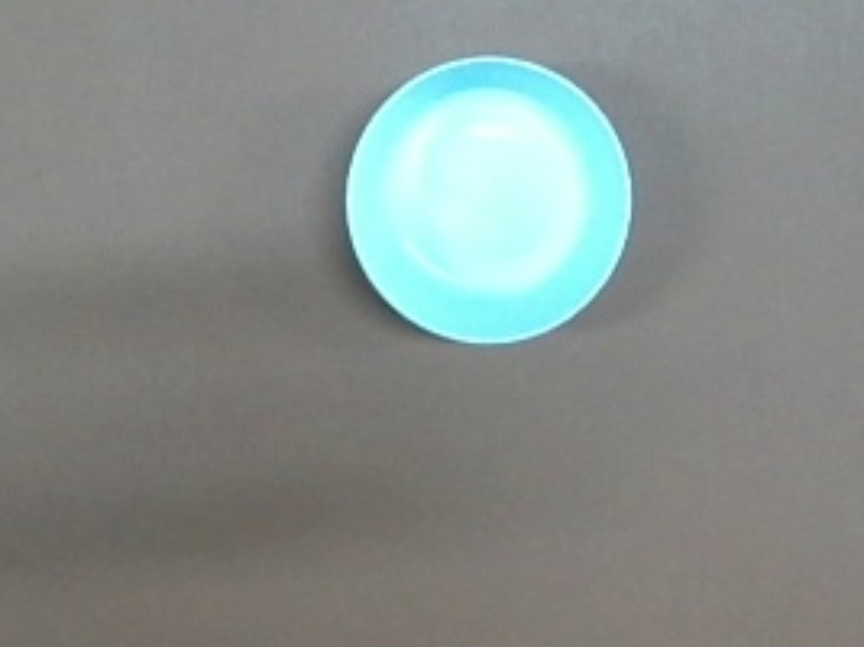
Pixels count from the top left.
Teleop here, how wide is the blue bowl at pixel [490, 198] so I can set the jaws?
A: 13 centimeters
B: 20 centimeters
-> A
